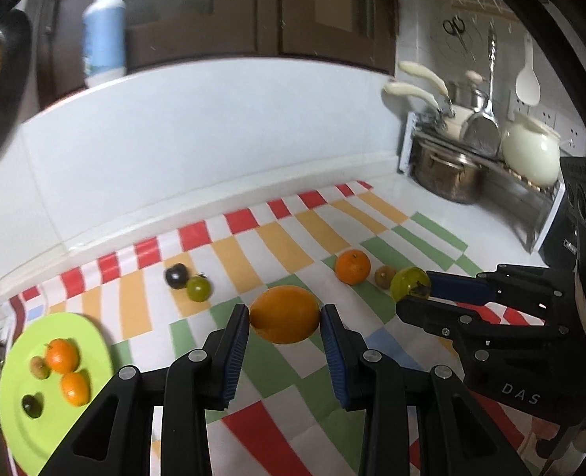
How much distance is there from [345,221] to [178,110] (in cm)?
29.6

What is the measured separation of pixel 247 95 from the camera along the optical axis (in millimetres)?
300

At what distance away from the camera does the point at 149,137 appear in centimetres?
25.5

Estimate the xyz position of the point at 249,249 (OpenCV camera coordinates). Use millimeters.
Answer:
(-58, 15, 322)

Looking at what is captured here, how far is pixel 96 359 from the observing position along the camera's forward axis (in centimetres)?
15.6

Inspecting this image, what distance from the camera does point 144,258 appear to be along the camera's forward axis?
295 millimetres

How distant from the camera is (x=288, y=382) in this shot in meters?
0.180

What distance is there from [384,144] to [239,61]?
39.2 centimetres

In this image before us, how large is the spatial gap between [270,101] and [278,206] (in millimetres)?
172

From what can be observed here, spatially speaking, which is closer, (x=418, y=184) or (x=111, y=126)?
(x=111, y=126)

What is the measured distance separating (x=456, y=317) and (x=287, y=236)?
0.868ft

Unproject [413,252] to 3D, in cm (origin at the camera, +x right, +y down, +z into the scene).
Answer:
(17.8, 1.9, 32.4)

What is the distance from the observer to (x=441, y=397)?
0.051 m

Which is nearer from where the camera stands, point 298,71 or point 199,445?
point 199,445

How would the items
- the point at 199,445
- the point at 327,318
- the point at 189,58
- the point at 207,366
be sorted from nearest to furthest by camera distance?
the point at 199,445 → the point at 207,366 → the point at 327,318 → the point at 189,58

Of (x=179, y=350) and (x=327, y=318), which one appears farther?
(x=179, y=350)

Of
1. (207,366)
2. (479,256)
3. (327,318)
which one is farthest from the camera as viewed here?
(479,256)

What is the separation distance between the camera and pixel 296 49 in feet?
1.154

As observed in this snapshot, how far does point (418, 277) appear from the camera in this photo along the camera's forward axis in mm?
146

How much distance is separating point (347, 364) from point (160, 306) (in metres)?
0.238

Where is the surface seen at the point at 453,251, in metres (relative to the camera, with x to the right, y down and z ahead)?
(0.254, 0.018, 0.322)

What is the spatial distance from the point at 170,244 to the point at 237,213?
0.114 meters

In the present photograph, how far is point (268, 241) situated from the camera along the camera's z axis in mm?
336
